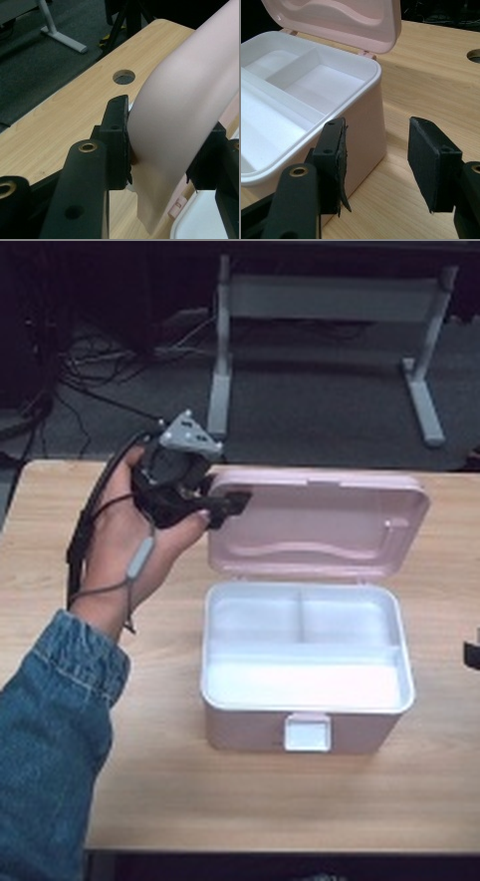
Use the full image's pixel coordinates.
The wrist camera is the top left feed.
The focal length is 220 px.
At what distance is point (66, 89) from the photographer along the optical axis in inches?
18.64

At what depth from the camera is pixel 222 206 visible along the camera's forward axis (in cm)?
7.7

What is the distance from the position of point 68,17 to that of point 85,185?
84.84 inches

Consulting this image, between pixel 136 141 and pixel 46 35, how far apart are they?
194.8 centimetres

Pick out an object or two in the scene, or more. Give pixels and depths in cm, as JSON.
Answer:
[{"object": "lid", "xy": [207, 75], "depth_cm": 6.6}]

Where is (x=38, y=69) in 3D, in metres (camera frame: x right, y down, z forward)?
(-0.559, -0.350, 1.556)

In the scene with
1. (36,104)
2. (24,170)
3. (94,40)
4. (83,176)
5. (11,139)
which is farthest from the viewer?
(94,40)

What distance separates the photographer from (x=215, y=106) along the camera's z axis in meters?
0.063

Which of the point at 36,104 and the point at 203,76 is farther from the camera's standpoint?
the point at 36,104

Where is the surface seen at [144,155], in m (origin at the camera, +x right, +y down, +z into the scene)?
(0.009, 0.014, 0.082)

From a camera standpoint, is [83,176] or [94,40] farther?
[94,40]

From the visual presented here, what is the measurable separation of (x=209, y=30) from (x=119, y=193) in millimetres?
288

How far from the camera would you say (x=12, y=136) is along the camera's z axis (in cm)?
41.3

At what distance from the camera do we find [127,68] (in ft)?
1.622

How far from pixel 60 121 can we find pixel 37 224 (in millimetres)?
368

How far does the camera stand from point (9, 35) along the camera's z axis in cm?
184.9

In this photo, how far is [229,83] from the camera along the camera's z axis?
0.063 meters

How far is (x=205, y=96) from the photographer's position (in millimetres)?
64
